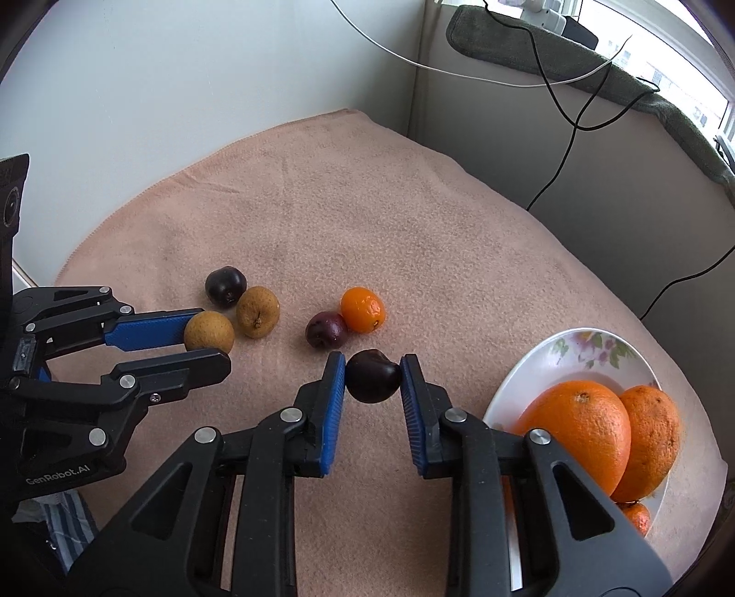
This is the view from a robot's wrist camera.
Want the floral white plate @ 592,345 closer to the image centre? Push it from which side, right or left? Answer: right
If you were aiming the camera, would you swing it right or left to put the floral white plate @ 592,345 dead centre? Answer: right
